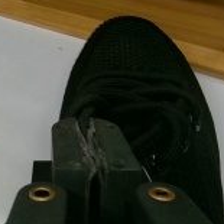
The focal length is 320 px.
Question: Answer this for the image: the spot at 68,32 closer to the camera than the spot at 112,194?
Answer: nope

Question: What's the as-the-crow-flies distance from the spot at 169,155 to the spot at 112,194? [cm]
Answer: approximately 7.7 cm

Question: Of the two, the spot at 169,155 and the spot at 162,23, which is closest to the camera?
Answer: the spot at 169,155

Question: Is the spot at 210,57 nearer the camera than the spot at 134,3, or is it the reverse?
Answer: the spot at 210,57

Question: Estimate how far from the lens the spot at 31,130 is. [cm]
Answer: approximately 23.6 cm

